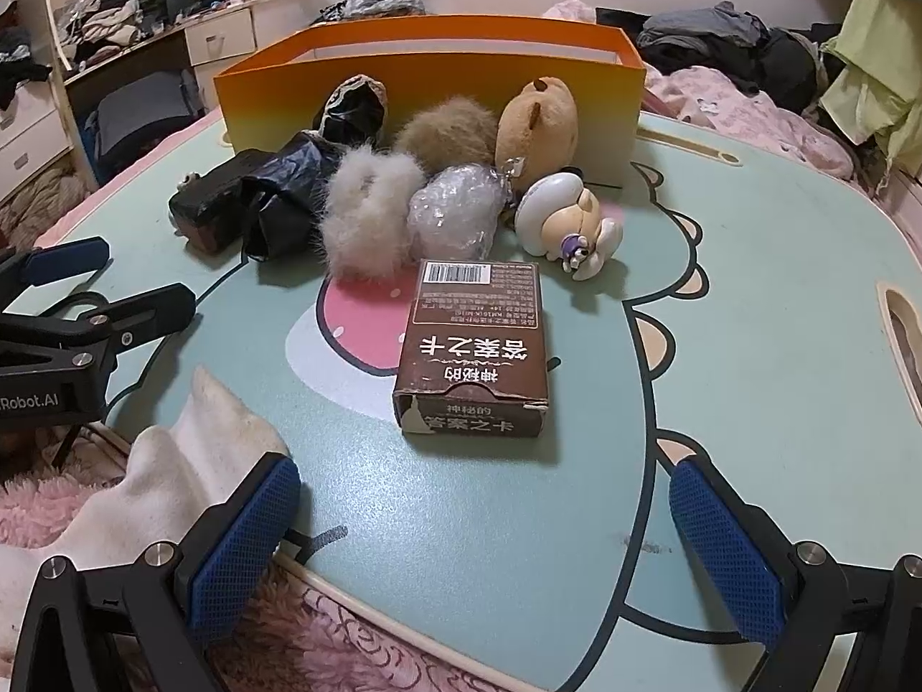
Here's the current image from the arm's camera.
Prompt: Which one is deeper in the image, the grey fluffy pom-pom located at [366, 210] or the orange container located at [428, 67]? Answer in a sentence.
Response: Between the orange container located at [428, 67] and the grey fluffy pom-pom located at [366, 210], the one lying at greater depth is the orange container.

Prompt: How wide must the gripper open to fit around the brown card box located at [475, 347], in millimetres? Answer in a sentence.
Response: The span of the brown card box located at [475, 347] from edge to edge is 38 mm.

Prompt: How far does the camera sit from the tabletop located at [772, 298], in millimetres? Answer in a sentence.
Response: The tabletop located at [772, 298] has a depth from the camera of 161 mm.

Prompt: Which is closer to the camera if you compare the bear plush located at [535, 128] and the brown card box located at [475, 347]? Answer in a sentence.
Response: Of the two, the bear plush located at [535, 128] and the brown card box located at [475, 347], the one nearest the camera is the brown card box.

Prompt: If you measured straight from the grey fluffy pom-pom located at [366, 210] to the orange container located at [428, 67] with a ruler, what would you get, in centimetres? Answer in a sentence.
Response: The distance from the grey fluffy pom-pom located at [366, 210] to the orange container located at [428, 67] is 9.0 cm.

